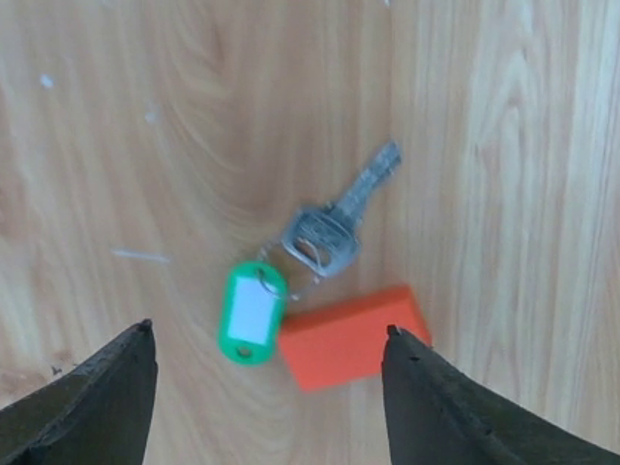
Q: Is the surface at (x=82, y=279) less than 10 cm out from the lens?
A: Nope
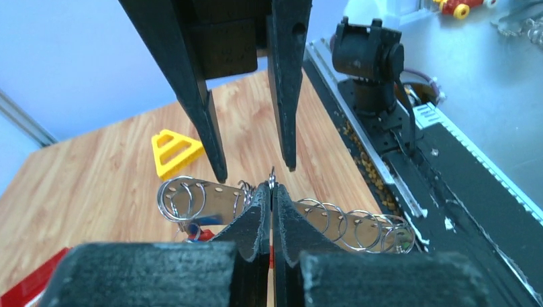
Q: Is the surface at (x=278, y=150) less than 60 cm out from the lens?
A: Yep
